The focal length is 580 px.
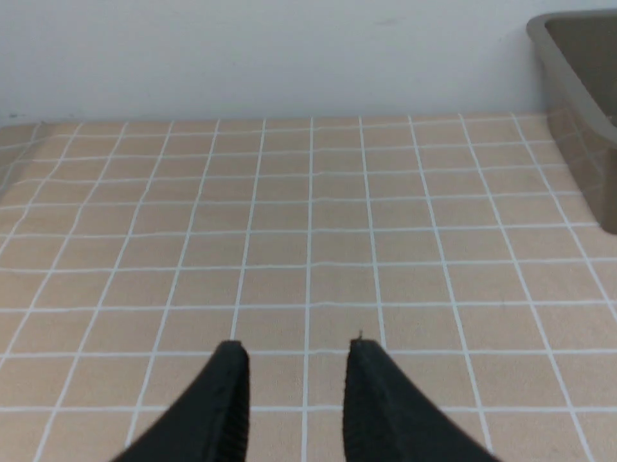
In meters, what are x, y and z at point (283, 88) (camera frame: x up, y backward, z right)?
(0.143, -0.581, -0.025)

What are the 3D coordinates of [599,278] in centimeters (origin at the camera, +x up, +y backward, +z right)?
(-3.2, -39.3, 19.2)

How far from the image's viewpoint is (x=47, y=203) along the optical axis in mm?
481

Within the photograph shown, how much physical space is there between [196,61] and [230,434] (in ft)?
1.723

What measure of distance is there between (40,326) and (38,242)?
9.2cm

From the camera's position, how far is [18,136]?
22.50 inches

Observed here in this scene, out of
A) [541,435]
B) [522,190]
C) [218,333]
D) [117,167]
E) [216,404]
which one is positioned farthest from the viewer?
[117,167]

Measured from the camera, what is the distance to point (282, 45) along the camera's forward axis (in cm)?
55.4

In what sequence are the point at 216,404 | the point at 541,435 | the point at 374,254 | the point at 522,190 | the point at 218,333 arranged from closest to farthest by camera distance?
the point at 216,404, the point at 541,435, the point at 218,333, the point at 374,254, the point at 522,190

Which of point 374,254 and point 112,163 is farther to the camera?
point 112,163

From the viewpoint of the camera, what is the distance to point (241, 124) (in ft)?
1.875

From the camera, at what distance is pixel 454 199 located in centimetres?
46.5

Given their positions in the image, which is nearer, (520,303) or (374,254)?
(520,303)

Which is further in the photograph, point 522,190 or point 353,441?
point 522,190

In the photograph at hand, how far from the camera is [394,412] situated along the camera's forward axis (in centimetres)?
8.7

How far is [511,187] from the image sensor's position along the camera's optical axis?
47.5 cm

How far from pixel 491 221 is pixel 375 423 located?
376mm

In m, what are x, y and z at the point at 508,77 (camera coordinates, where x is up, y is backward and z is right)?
(0.146, -0.566, 0.191)

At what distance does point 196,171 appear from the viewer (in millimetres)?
510

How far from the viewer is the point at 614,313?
0.370 m

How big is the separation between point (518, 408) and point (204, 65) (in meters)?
0.419

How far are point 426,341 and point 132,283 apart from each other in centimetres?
20.3

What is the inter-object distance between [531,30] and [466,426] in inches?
13.20
